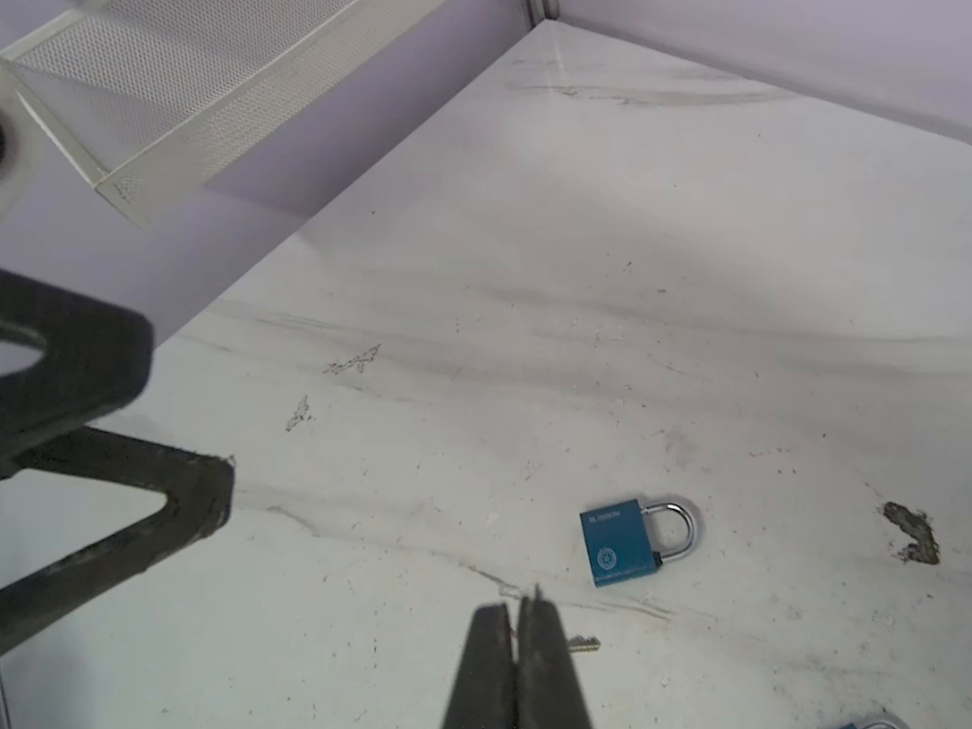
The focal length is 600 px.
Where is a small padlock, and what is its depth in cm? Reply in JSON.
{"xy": [623, 555], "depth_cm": 32.7}
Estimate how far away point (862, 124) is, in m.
0.48
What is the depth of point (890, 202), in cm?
43.2
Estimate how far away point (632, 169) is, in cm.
52.0
